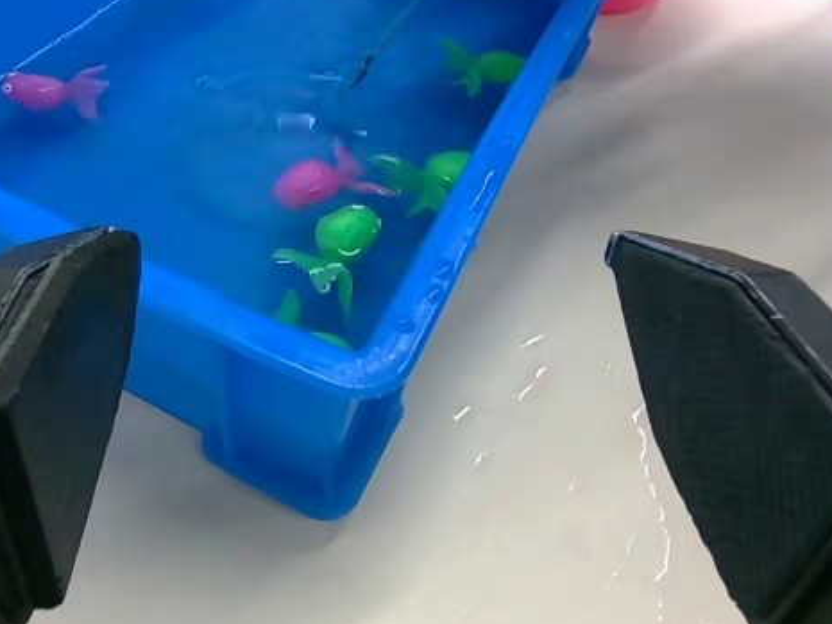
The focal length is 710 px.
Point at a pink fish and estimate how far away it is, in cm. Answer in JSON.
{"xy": [34, 92], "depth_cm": 24.9}
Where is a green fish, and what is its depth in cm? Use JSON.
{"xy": [487, 74], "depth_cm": 30.2}
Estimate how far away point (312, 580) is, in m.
0.192
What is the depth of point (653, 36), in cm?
37.8
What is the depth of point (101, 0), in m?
0.277
